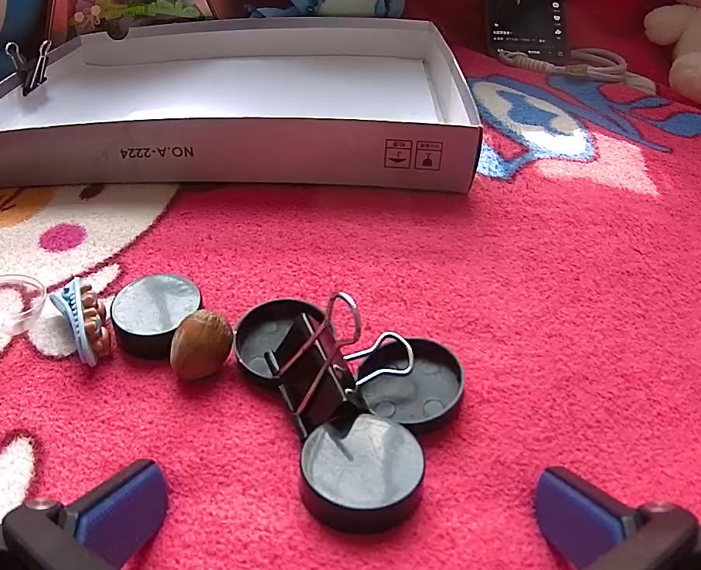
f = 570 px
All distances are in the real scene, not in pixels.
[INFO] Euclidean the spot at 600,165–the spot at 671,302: 4.8 inches
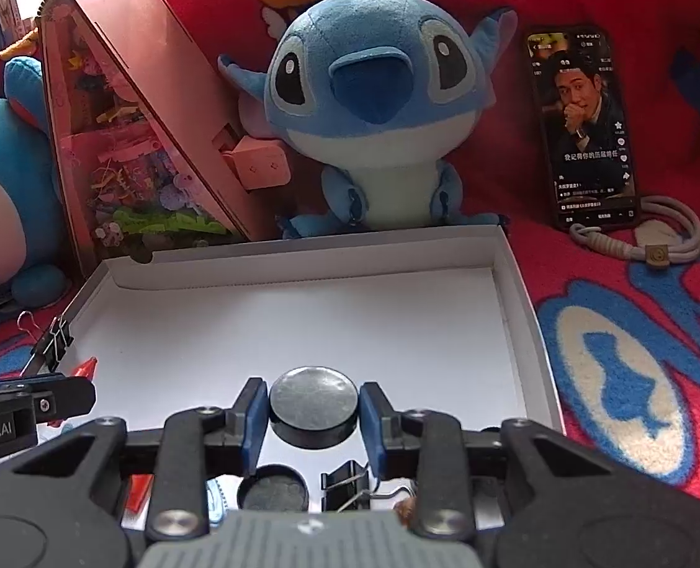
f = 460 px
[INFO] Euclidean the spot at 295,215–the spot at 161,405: 6.6 inches
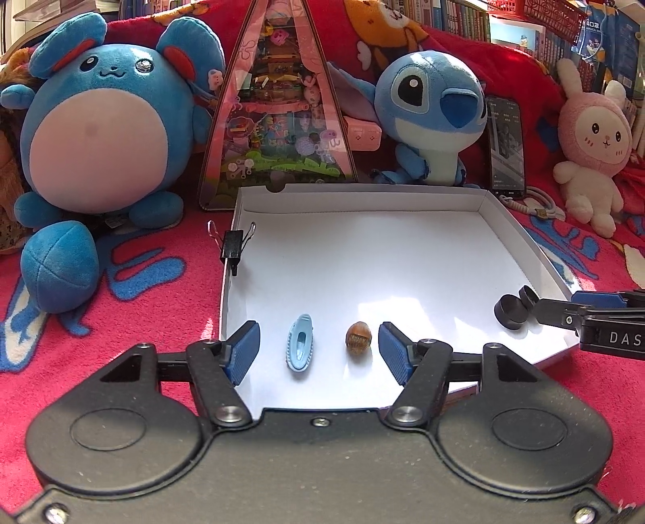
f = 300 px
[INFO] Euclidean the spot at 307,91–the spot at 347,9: 6.3 inches
